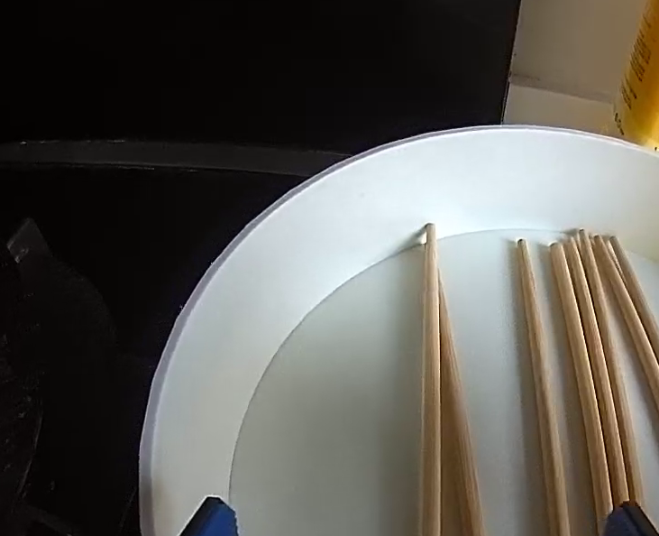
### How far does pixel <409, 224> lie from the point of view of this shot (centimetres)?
25 cm.

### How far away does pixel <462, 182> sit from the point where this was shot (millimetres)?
247 mm.

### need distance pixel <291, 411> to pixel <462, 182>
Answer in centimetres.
13 cm.

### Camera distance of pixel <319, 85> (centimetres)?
31 cm.

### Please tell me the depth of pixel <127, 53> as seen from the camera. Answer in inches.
13 in.

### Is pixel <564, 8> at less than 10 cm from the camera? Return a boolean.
False

